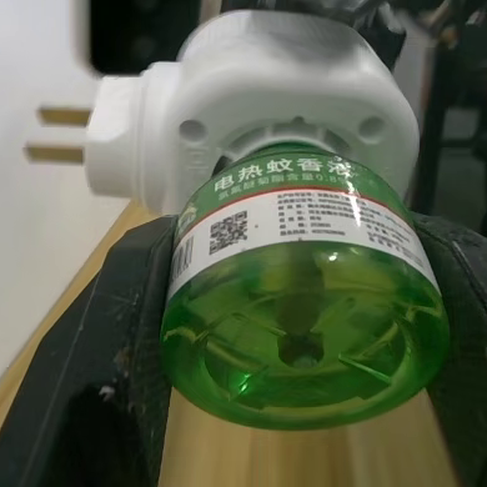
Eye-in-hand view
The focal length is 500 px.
Find the depth of the green liquid bottle at <305, 321>. [inches] Round it. Answer in JSON. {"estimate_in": 3}
Does the green liquid bottle at <305, 321> stretch wider than 0.6 inches? Answer in JSON. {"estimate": true}
